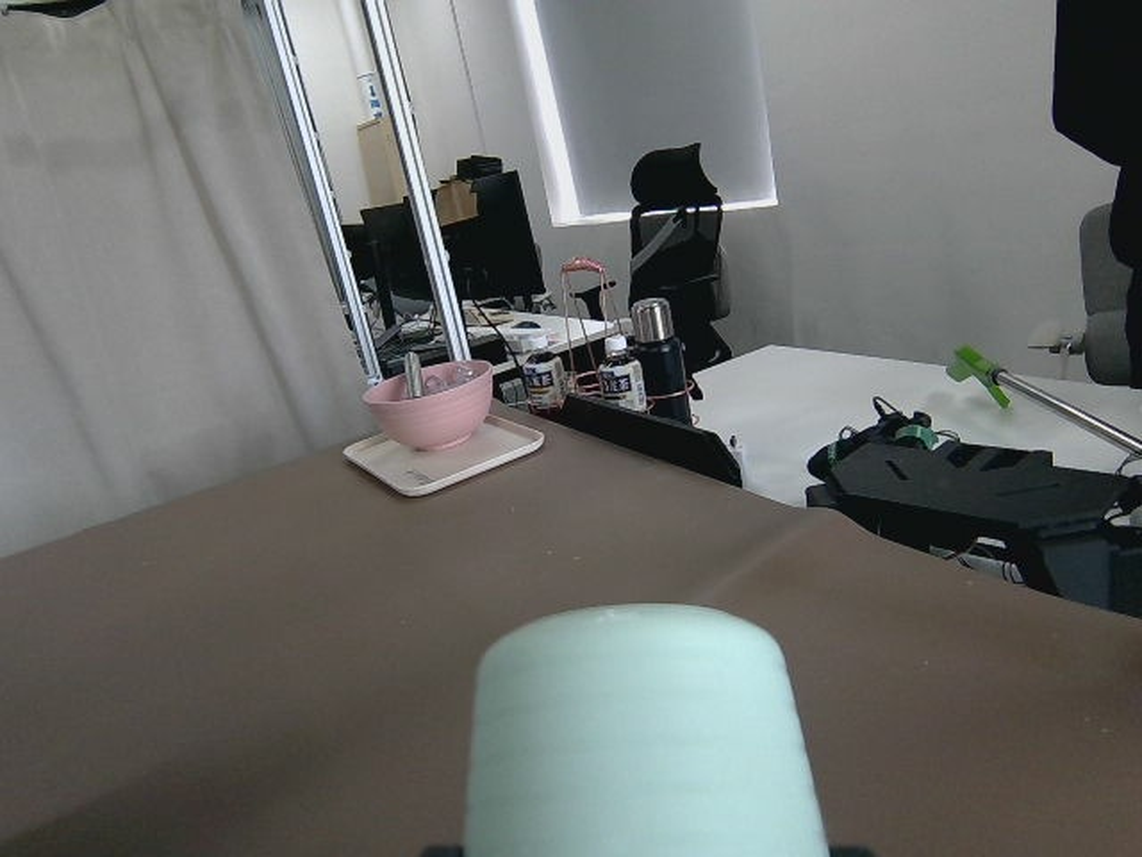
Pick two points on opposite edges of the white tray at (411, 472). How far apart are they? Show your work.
True size ≈ 25.8 cm
Opposite edges: (366, 471), (544, 439)
Apparent size = √((544 - 366)² + (471 - 439)²) = 181 px
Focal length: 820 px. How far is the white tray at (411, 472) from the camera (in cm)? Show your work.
Depth = focal length × true size / apparent size = 820 × 25.8 / 181 = 116.9 cm
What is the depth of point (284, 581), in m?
0.906
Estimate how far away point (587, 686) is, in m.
0.123
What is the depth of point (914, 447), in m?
0.937
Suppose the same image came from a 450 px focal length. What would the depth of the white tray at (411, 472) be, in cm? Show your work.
Depth = focal length × true size / apparent size = 450 × 25.8 / 181 = 64.1 cm
